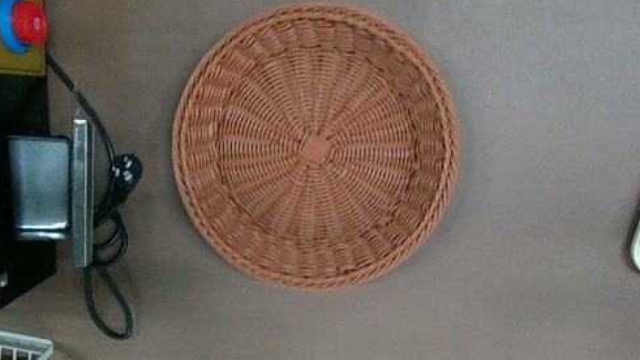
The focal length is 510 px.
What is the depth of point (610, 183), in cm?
56.6
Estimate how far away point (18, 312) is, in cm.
62.2
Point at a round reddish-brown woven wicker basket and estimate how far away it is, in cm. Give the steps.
Location: (314, 141)
Edges: (174, 146), (458, 146)
Apparent size = 458 - 174 = 284 px
Real size: about 29.0 cm
Distance = focal length * real size / apparent size = 510 * 29.0 / 284 = 52.1 cm
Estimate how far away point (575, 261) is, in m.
0.585
